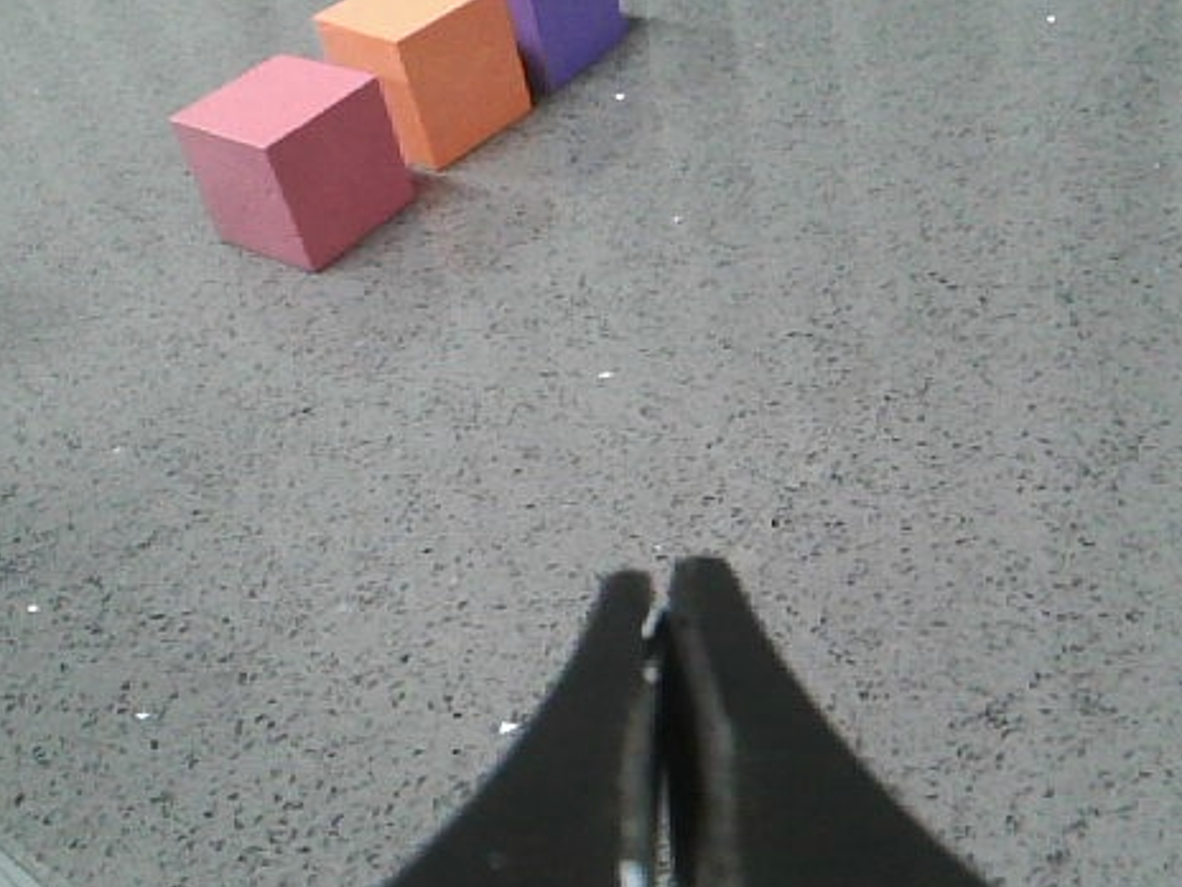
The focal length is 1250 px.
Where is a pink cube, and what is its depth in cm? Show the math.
Position in the image: (299, 169)
Edge pixels: (253, 67), (345, 252)
Size in the image = √((345 − 253)² + (252 − 67)²) = 207 px
Real size ≈ 8.7 cm
Depth = focal length × real size ÷ size in the image = 1250 × 8.7 ÷ 207 = 52.5 cm
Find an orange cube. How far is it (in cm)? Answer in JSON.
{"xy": [429, 29], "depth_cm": 52.4}
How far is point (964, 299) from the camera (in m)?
0.425
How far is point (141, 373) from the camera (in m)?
0.463
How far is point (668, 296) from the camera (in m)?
0.451
